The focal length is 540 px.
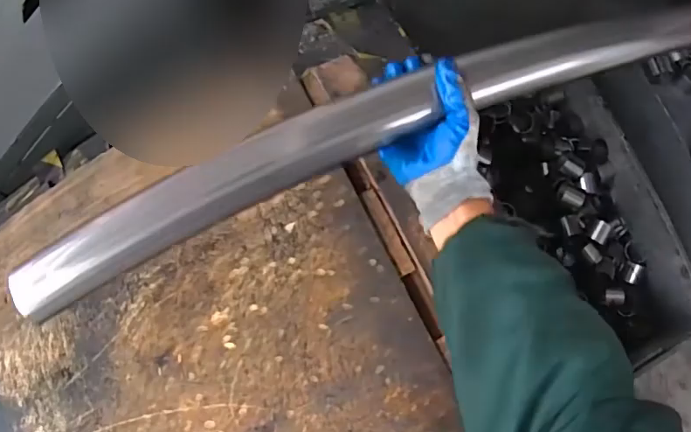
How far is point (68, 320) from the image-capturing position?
559 mm

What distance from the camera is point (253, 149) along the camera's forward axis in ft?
1.512

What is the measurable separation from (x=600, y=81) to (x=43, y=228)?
1.156 m

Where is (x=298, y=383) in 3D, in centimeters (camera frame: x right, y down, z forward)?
(-5.2, 17.2, 54.0)

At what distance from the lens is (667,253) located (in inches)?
42.75

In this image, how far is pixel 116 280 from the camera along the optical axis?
0.560 meters

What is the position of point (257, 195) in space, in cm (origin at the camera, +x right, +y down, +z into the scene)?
(-7.6, -1.9, 46.4)

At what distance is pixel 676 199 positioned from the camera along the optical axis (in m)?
1.012

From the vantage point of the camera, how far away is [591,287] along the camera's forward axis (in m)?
1.196

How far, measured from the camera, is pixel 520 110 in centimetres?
131.4

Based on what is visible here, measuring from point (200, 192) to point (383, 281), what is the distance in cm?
21.9

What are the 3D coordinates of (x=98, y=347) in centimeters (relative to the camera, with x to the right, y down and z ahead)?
(-28.4, 13.2, 54.9)

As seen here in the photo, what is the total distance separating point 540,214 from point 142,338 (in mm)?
967

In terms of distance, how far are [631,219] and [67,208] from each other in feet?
3.907

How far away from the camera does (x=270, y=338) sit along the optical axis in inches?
21.69

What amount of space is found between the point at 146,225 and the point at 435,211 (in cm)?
24.7

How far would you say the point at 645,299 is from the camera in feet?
3.844
